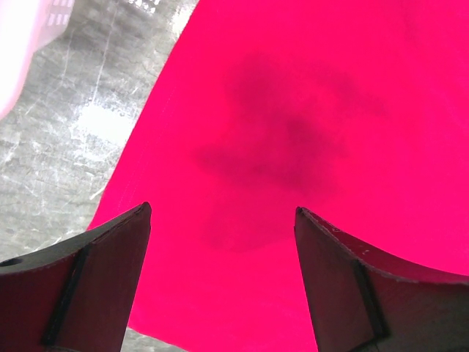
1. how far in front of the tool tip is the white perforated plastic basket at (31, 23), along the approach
0.7 inches
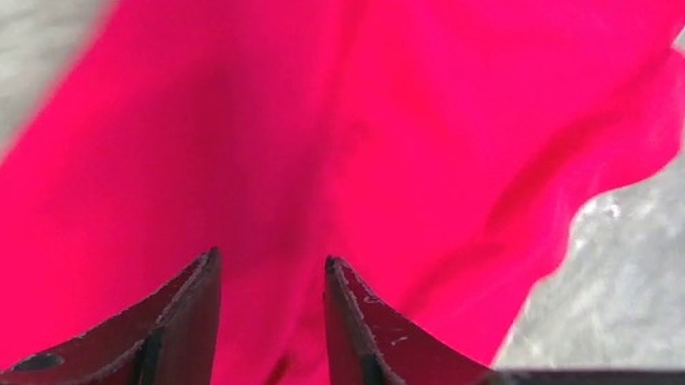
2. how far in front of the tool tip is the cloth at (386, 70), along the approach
3.5 inches
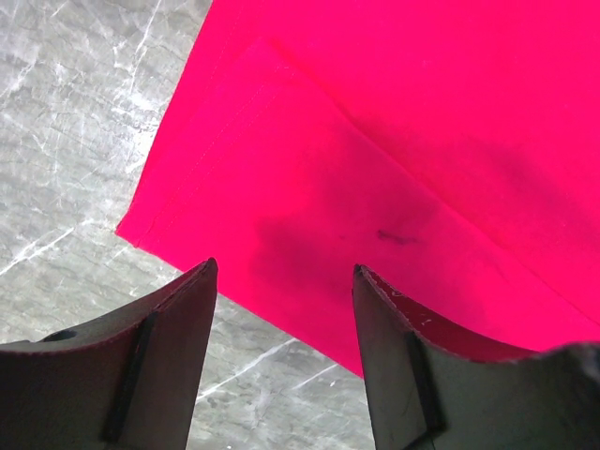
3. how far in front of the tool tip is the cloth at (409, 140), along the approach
2.6 inches
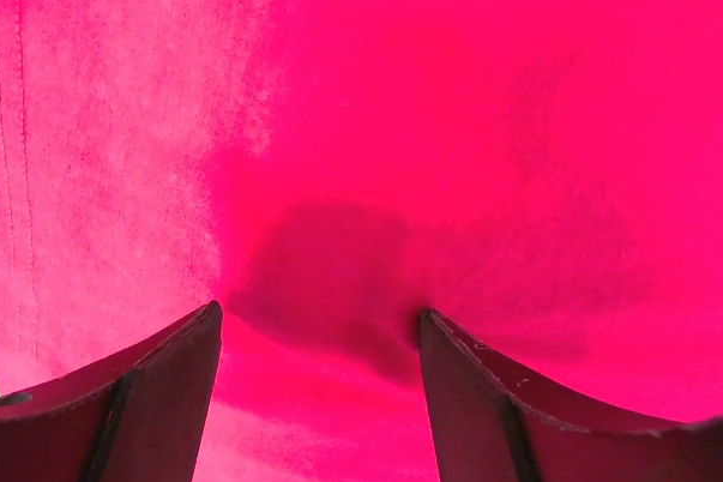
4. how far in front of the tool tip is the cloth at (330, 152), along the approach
0.8 inches
